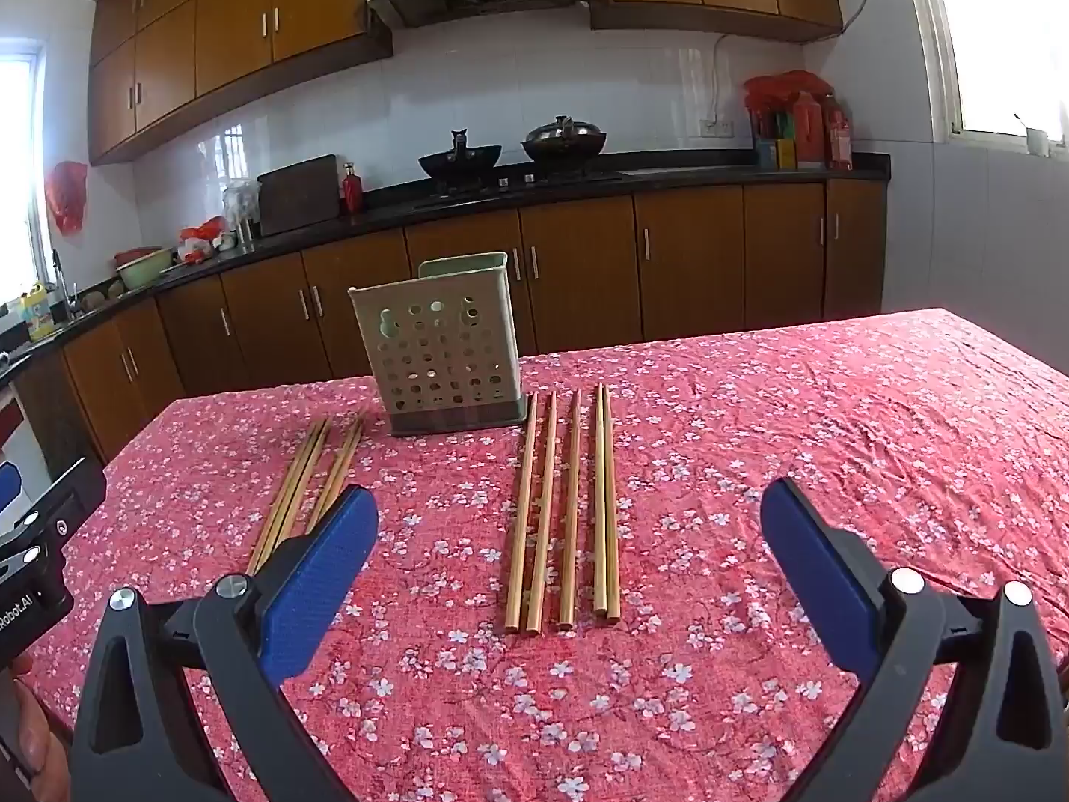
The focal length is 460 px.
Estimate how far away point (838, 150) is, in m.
1.558
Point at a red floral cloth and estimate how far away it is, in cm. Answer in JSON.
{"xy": [909, 433], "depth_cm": 31.2}
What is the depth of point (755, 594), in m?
0.213
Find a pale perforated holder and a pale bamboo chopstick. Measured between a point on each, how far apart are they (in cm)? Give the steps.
Pale perforated holder: at (440, 338), depth: about 37.0 cm
Pale bamboo chopstick: at (531, 426), depth: about 39.1 cm
Gap across the image: about 10.5 cm
Depth gap = 39.1 - 37.0 = 2.1 cm
Total distance = sqrt(gap across the image^2 + depth gap^2) = sqrt(10.5^2 + 2.1^2) = 10.7 cm
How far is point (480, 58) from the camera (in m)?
1.686
